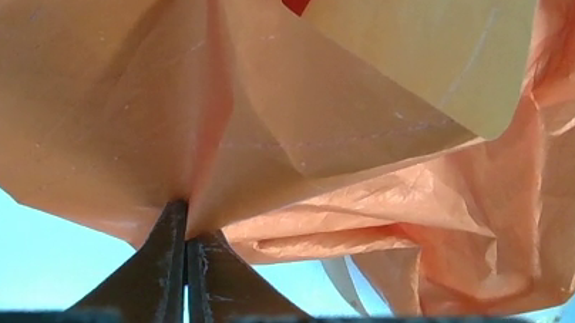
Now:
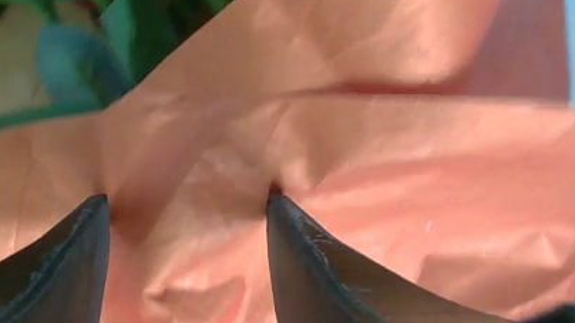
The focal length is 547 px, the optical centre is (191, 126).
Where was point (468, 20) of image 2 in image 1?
out of view
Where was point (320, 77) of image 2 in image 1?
out of view
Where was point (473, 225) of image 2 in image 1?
out of view
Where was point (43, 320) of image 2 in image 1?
on the gripper
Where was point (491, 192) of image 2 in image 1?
out of view
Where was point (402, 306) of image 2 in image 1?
on the gripper
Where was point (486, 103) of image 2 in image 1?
out of view
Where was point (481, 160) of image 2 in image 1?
out of view
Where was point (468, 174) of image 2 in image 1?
out of view
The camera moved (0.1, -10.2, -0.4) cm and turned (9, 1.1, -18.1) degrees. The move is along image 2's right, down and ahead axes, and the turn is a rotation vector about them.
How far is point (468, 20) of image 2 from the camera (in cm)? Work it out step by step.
In image 1: out of view, so can't triangulate
Estimated depth ≈ 13.3 cm
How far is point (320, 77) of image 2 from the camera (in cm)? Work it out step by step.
In image 1: out of view, so can't triangulate
Estimated depth ≈ 13.4 cm
